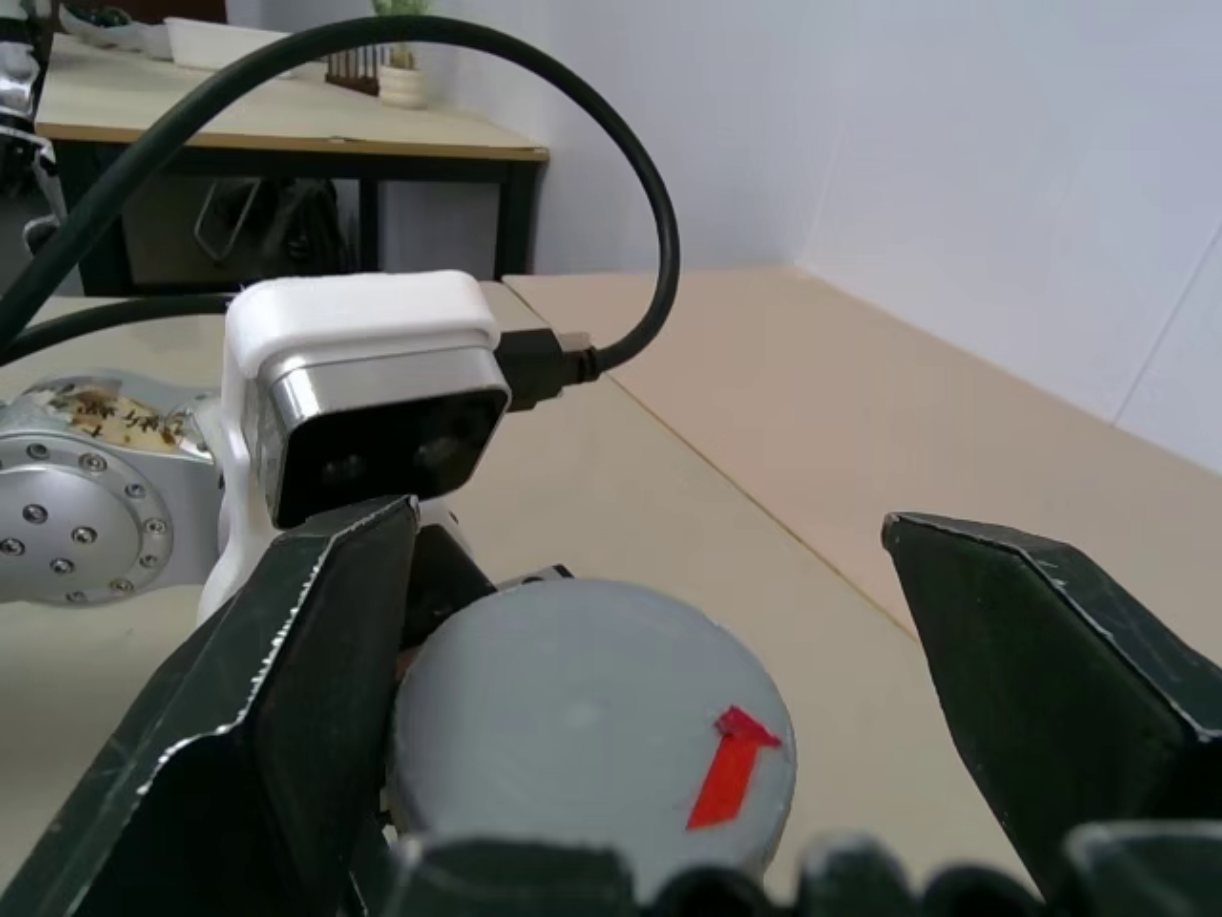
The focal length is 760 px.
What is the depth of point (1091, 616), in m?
0.07
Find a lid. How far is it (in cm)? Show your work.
Position in the image: (594, 734)
Opposite edges: (406, 677), (795, 781)
Size in pixels = sqrt((795 - 406)**2 + (781 - 677)**2) = 403 px
Real size ~ 4.5 cm
Distance = focal length * real size / size in pixels = 760 * 4.5 / 403 = 8.5 cm
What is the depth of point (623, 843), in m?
0.07
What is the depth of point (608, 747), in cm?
8.0
